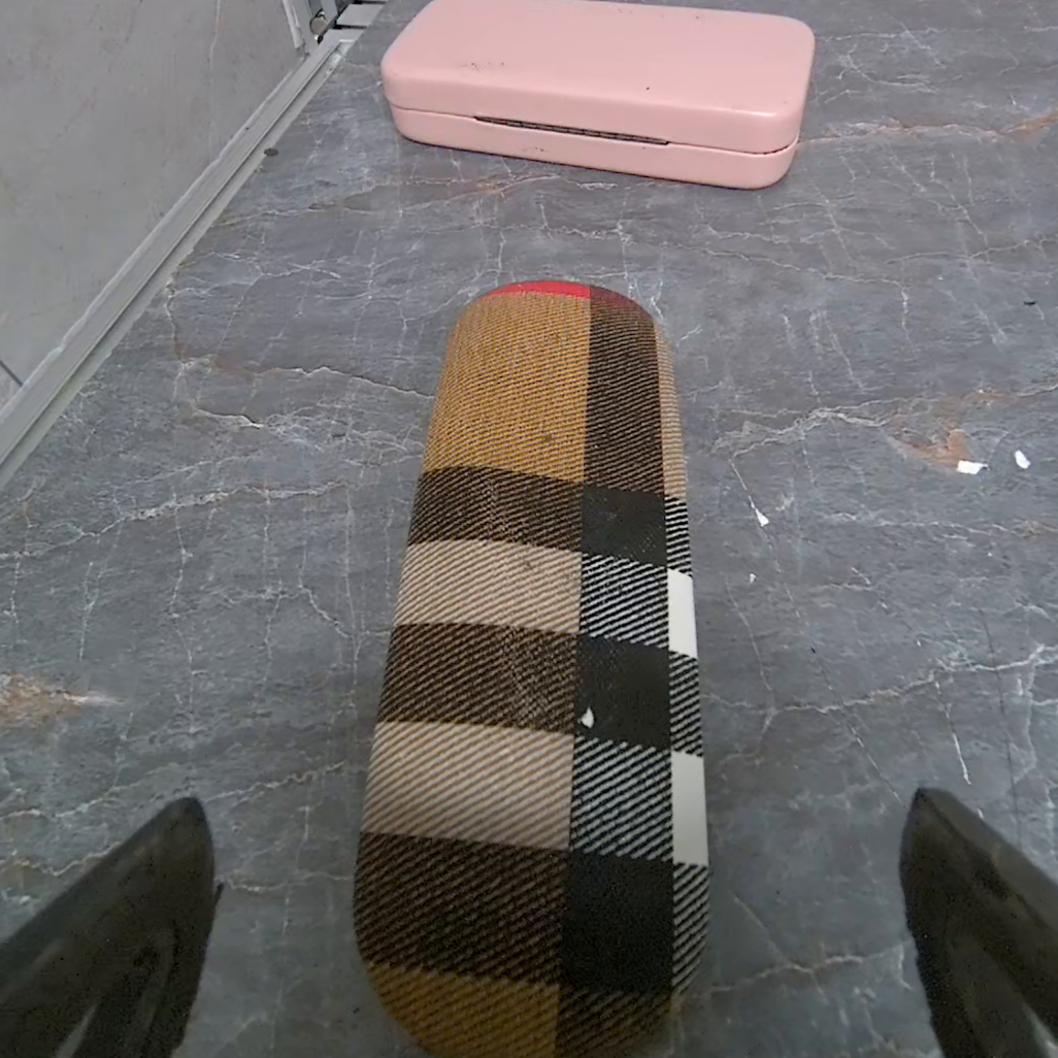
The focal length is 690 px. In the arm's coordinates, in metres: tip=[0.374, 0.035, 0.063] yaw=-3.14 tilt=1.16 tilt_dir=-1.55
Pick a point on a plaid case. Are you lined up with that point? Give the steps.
Plaid case: pixel (534, 680)
Spot straight below the gripper: (562, 870)
Error right in the image ≈ -0.005 m
Error up in the image ≈ 0.027 m
Image right, in the arm's axes = (cos(yaw), sin(yaw)) = (cos(-3.14), sin(-3.14)) = (-1.000, -0.002)
Image up, in the arm's axes = (-sin(yaw), cos(yaw)) = (0.002, -1.000)
Move = error right · image right + error up · image up = -0.005 · (-1.000, -0.002) + 0.027 · (0.002, -1.000) = (0.005, -0.027) m
Target = tip + move = (0.374, 0.035) + (0.005, -0.027) = (0.379, 0.008) m
Distance to move = √(0.005² + (-0.027)²) = 0.027 m
Lined up (within 0.02 m)? 0.027 ≥ 0.02, so no
